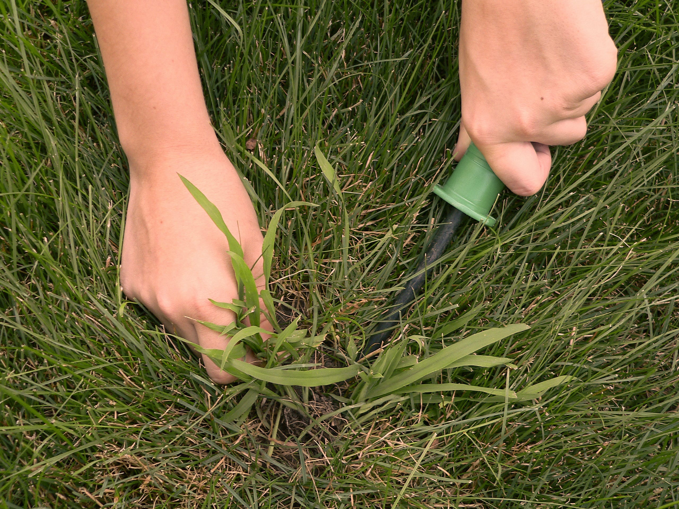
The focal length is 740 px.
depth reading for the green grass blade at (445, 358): 17.2 inches.
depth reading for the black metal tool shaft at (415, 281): 19.6 inches.
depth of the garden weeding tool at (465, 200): 19.5 inches.
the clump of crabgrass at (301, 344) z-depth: 17.7 inches.
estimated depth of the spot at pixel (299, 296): 19.5 inches.
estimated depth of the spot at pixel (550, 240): 20.1 inches.
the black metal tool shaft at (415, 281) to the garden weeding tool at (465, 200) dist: 2.5 inches.
